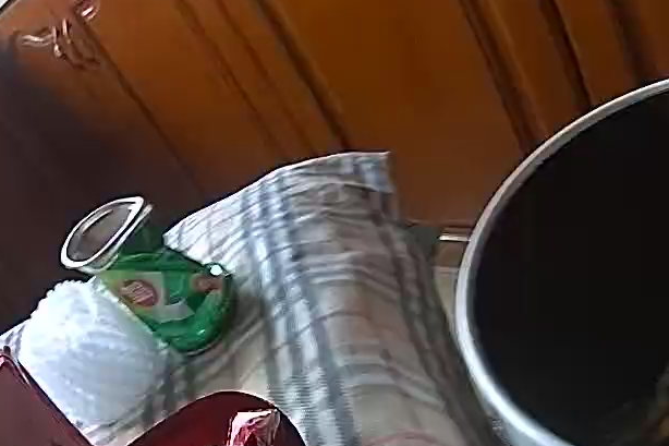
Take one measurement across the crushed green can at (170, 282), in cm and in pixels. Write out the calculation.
Physical span ≈ 9.0 cm
Opposite edges: (85, 216), (226, 326)
Span in pixels = √((226 - 85)² + (326 - 216)²) = 179 px
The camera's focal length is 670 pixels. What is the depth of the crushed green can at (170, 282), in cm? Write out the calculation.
Depth = focal length × physical span / span in pixels = 670 × 9.0 / 179 = 33.7 cm
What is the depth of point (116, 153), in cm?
142.1
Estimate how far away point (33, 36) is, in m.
1.282
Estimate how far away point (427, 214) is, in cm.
93.0
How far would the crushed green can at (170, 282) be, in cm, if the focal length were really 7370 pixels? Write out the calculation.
Depth = focal length × physical span / span in pixels = 7370 × 9.0 / 179 = 370.6 cm
